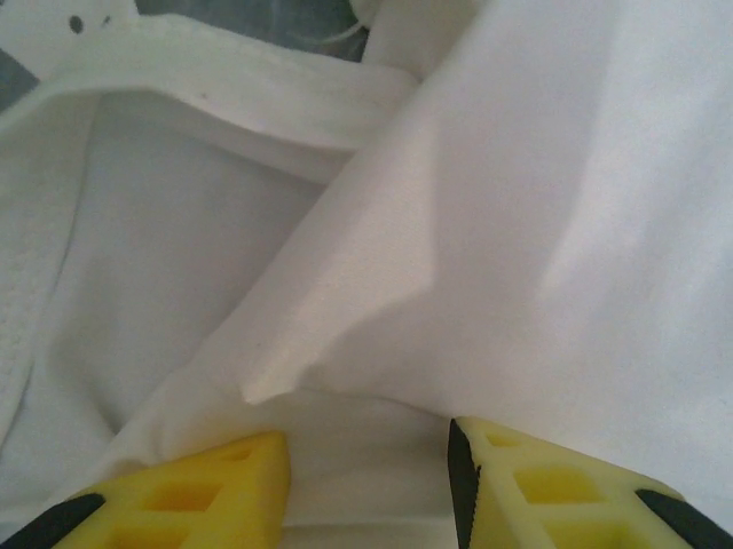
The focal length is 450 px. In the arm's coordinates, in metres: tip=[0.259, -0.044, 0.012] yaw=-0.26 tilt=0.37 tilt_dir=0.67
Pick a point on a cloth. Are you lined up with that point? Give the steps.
Cloth: pixel (341, 254)
Where the gripper would land: (366, 442)
Error right in the image: about -0.005 m
Error up in the image: about 0.040 m
Image right, in the arm's axes = (cos(yaw), sin(yaw)) = (cos(-0.26), sin(-0.26)) = (0.966, -0.257)
Image up, in the arm's axes = (-sin(yaw), cos(yaw)) = (0.257, 0.966)
Move = error right * image right + error up * image up = -0.005 * (0.966, -0.257) + 0.040 * (0.257, 0.966) = (0.005, 0.040) m
Goal = tip + move = (0.259, -0.044) + (0.005, 0.040) = (0.264, -0.004) m
Distance to move = sqrt(0.005^2 + 0.040^2) = 0.040 m
Lined up (within 0.02 m)? 0.040 >= 0.02, so no
